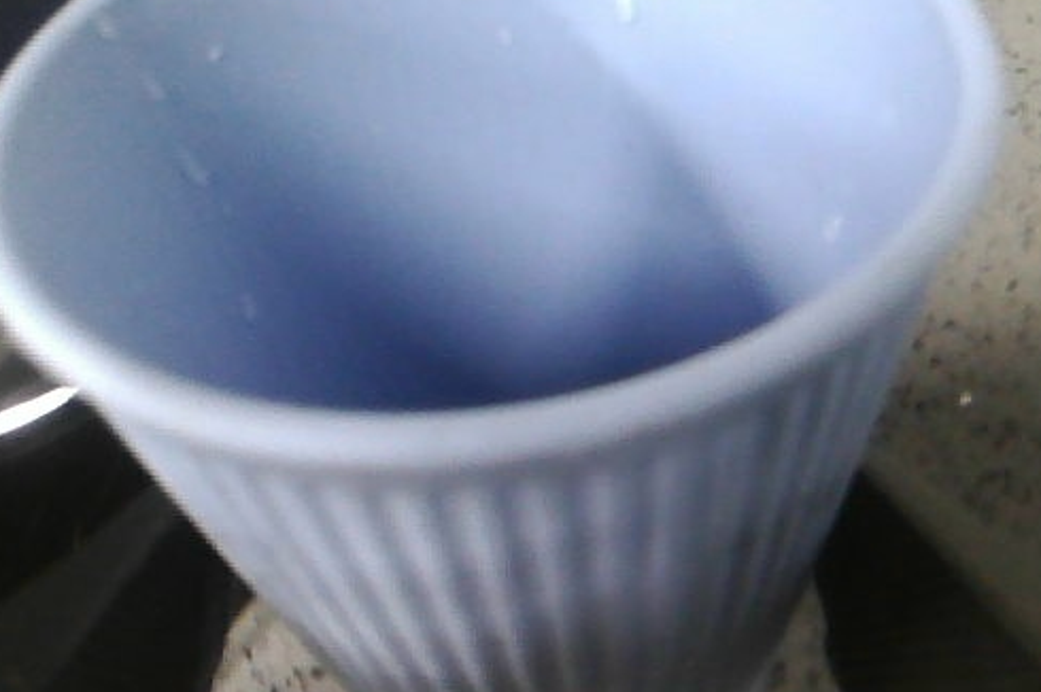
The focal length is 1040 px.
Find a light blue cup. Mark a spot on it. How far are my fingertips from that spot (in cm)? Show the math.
Where the fingertips would meet: pixel (543, 532), depth ~ 11.7 cm
Light blue cup: pixel (483, 209), depth ~ 13.3 cm
Forward = object depth - fingertip depth = 13.3 - 11.7 = 1.6 cm
Right of the fingertips ~ -0.8 cm
Down from the fingertips ~ -3.7 cm
Straight-line distance = sqrt(forward**2 + right**2 + down**2) = sqrt(1.6**2 + (-0.8)**2 + (-3.7)**2) = 4.1 cm
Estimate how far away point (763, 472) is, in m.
0.067
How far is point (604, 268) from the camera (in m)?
0.135
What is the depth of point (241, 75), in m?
0.109
